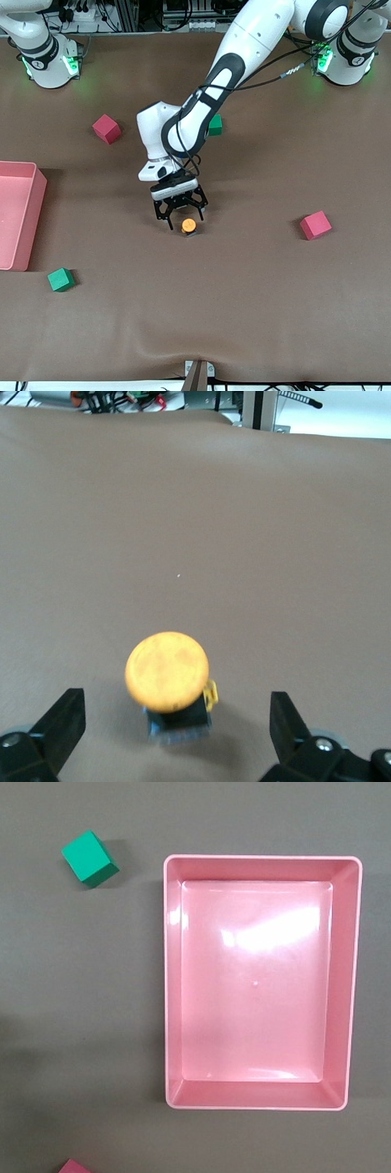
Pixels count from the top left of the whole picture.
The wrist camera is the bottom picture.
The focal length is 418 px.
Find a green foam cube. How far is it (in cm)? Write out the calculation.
Position in the image: (89, 858)
Opposite edges: (73, 871), (105, 849)
Span in the image = sqrt((105 - 73)**2 + (871 - 849)**2) = 39 px
Physical span ~ 5.2 cm
Depth = focal length * physical span / span in the image = 418 * 5.2 / 39 = 55.7 cm
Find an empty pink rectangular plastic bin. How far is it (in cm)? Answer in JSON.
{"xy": [259, 982], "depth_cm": 62.2}
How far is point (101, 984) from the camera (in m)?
0.627
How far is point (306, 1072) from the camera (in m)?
0.646
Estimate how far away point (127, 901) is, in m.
0.604
